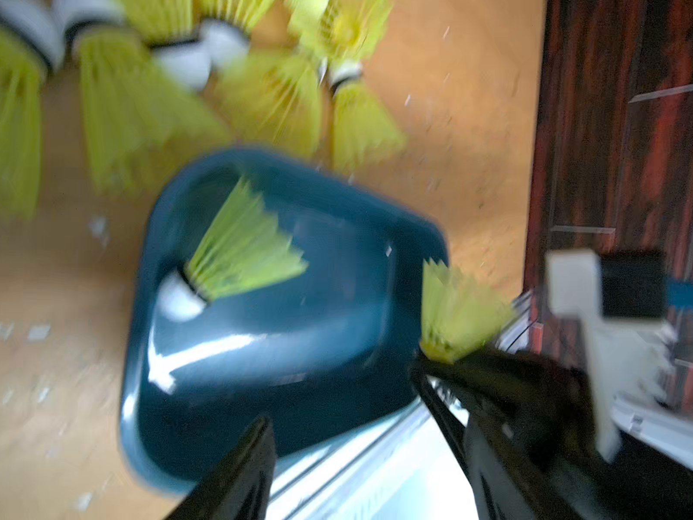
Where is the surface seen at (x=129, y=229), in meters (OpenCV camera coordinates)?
(-0.121, -0.016, 0.170)

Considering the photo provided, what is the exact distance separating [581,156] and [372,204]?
0.623 m

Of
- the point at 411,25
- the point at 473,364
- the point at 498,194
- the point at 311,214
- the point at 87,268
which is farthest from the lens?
the point at 498,194

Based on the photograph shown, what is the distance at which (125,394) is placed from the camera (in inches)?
4.90

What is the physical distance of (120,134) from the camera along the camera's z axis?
0.126 metres

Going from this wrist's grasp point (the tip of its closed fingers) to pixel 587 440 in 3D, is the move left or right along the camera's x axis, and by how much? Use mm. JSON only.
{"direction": "right", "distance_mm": 116}

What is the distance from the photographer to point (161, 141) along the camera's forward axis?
12.7cm

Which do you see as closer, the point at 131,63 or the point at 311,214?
the point at 131,63

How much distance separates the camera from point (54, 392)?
0.158 metres

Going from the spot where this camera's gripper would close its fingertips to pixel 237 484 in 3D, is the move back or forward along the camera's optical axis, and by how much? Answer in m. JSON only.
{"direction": "back", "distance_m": 0.019}

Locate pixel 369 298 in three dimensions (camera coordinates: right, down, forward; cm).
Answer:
(2.5, 3.9, 30.6)

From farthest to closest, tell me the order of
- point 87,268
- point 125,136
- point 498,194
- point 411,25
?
point 498,194, point 411,25, point 87,268, point 125,136

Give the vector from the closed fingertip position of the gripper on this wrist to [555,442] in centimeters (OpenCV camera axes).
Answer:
(10.5, 3.9, 5.2)

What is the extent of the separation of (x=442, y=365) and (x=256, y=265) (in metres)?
0.136

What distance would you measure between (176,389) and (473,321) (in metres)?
0.200

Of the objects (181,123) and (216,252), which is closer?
(181,123)

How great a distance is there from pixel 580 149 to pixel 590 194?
0.090 meters

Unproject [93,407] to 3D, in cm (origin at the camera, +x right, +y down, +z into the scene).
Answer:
(-14.0, 7.7, 16.9)

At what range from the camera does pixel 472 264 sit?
479mm

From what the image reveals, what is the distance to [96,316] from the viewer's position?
0.166 metres

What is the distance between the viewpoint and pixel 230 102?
0.190 metres

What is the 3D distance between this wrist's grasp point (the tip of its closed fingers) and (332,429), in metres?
0.149

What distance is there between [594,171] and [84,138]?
2.531ft

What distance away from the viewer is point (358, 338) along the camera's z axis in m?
0.305

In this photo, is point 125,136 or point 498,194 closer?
point 125,136

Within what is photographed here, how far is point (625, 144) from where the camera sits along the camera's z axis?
20.85 inches

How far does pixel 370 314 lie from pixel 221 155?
21.7cm
